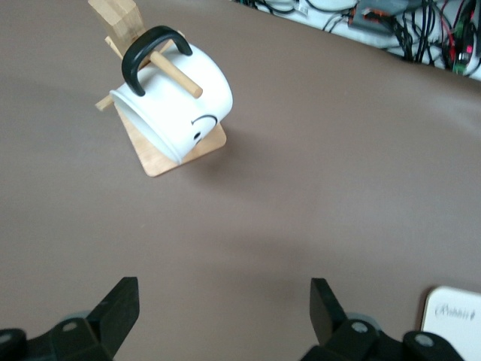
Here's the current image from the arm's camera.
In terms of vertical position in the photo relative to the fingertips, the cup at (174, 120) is further up.
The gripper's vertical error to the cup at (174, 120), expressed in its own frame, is 110 mm up.
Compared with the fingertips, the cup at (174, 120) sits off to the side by 51 mm to the left.
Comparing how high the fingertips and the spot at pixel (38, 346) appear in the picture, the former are higher.
